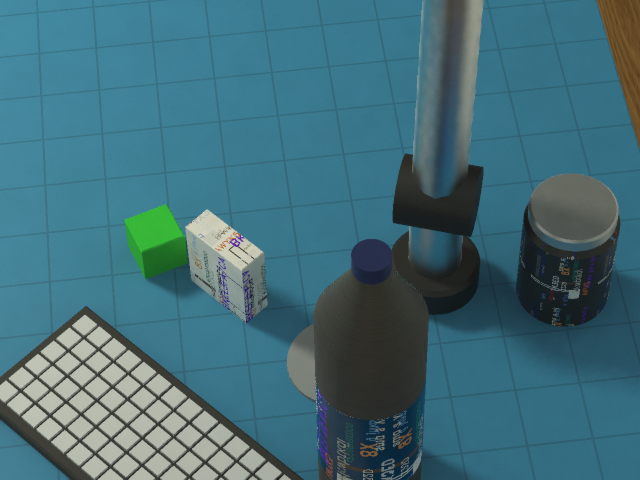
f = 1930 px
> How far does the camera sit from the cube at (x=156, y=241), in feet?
Depth: 5.8 feet.
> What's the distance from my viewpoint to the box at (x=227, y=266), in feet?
5.6 feet, roughly.
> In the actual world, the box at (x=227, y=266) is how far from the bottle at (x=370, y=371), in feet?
It's about 0.9 feet.
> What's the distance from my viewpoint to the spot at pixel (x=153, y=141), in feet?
It's roughly 6.2 feet from the lens.
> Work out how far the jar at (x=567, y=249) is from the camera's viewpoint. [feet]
Depth: 5.4 feet.
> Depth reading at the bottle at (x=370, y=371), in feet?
The camera is 4.8 feet from the bottle at (x=370, y=371).
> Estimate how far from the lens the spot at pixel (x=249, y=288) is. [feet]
It's roughly 5.6 feet from the lens.
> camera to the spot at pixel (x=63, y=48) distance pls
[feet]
Its depth is about 6.4 feet.
